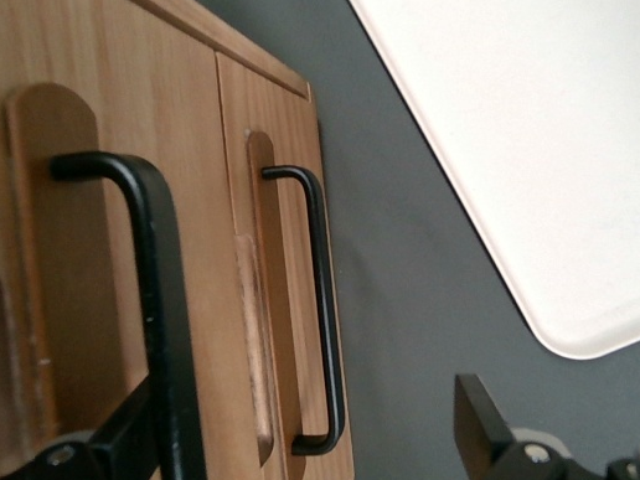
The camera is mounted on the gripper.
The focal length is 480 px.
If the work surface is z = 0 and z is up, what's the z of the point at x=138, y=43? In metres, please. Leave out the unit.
0.229
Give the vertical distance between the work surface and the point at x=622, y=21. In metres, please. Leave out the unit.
0.000
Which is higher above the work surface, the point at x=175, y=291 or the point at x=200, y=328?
point at x=175, y=291
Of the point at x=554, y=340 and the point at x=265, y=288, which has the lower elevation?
point at x=554, y=340
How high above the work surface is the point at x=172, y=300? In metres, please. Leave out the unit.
0.277
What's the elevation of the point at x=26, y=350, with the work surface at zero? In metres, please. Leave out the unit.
0.293
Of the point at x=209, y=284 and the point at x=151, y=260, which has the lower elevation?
point at x=209, y=284
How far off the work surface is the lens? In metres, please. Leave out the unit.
0.387
